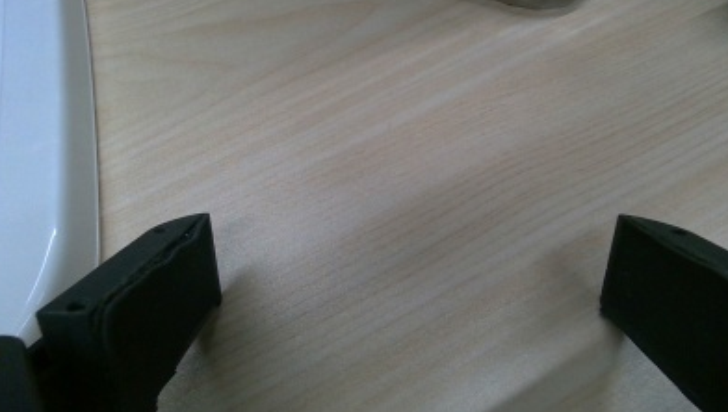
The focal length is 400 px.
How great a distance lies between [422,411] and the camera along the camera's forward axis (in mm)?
88

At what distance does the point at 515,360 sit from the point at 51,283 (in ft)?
0.349

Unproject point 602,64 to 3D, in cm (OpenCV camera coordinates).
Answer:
(7.8, -4.7, 13.0)

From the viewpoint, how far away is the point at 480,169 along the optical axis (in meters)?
0.114

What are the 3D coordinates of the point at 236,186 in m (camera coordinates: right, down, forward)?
(-0.036, -0.005, 0.114)

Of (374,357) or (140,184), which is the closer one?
(374,357)

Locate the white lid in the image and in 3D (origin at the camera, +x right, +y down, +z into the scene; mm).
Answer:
(25, 154), at (-88, -13, 107)

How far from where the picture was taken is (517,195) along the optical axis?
0.110 metres

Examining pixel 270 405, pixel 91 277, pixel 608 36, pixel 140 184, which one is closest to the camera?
pixel 91 277

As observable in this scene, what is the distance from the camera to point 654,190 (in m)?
0.110

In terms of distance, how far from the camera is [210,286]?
0.086m

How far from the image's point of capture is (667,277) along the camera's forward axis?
70 millimetres

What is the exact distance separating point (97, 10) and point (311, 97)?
0.297ft

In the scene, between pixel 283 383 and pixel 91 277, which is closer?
pixel 91 277

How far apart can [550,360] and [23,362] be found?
0.096m

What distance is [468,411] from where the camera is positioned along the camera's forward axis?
0.087 metres

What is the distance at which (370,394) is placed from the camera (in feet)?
0.295

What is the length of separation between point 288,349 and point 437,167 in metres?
0.062
